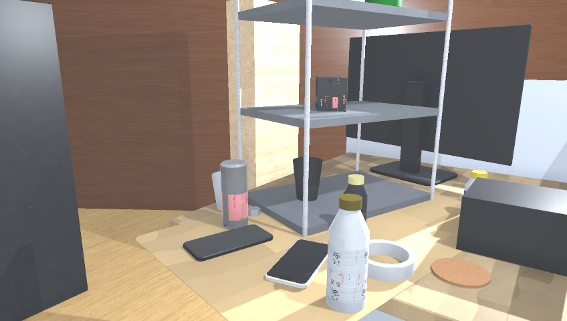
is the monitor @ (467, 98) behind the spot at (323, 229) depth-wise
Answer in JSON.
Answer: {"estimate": true}
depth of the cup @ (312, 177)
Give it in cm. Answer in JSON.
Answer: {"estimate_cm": 87.2}
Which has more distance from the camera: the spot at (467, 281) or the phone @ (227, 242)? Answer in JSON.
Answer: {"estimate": "phone @ (227, 242)"}
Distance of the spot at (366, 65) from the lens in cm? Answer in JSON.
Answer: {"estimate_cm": 125.8}
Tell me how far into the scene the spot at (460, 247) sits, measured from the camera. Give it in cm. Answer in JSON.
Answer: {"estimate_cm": 68.7}
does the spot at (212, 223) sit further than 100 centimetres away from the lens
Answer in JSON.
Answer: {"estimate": false}
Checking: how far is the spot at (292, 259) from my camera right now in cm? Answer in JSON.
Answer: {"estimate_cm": 63.6}
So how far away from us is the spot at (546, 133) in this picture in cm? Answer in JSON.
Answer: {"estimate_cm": 110.9}
